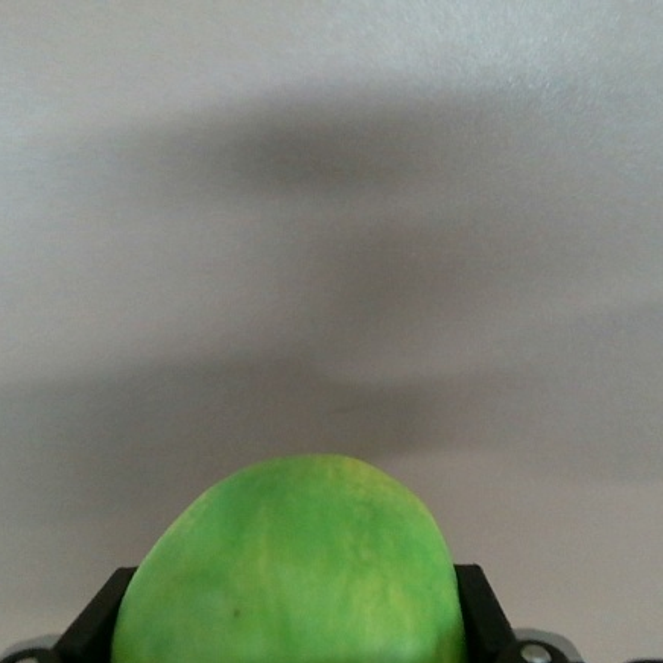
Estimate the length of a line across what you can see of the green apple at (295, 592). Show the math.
Actual span ≈ 7.2 cm
Endpoints: (126, 592), (456, 592)
Span in pixels = 456 − 126 = 330 px
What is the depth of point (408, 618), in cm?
11.5
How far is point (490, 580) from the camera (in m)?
0.29
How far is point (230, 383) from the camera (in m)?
0.26
